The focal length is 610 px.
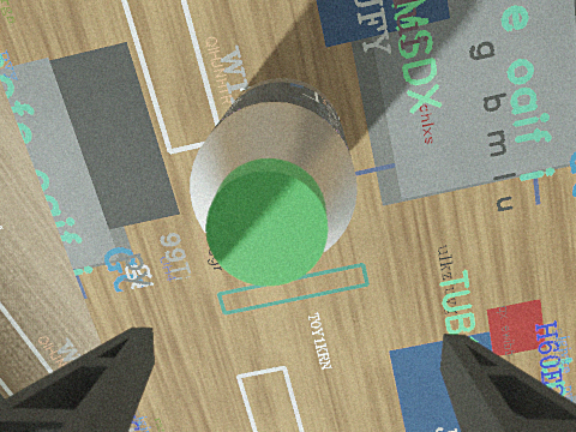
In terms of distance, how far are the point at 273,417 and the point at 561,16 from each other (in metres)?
0.218

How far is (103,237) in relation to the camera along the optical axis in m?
0.267

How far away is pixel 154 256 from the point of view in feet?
0.885

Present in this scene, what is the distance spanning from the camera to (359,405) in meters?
0.292

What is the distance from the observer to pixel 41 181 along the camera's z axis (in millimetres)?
260

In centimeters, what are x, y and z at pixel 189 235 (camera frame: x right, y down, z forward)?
(-4.3, 0.9, 26.6)

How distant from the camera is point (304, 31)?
237 mm

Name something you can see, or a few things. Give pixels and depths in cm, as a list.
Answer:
- bottle [274, 183]: 14.4 cm

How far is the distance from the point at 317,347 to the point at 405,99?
0.394 ft

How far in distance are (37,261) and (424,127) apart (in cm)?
17.9

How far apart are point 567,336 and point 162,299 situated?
187 millimetres

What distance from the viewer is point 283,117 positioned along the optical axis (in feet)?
0.553

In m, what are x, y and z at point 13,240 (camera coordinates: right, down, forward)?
(-0.121, 0.011, 0.270)

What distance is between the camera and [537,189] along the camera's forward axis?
0.836ft

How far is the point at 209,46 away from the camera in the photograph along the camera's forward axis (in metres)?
0.240
